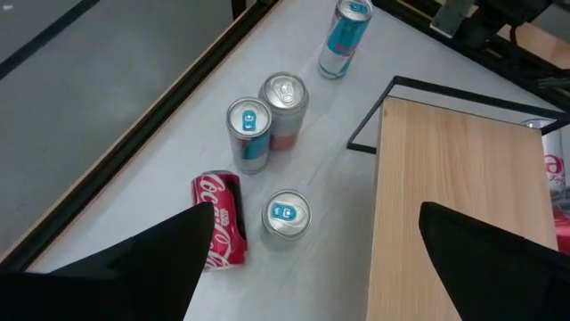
The axial distance from the jaws to the silver can seen at 248,116 is 0.23 metres.
From the hand's current position, the silver can seen at 248,116 is to the left.
The red can seen at 216,184 sits 0.27 metres from the gripper's fingertips.
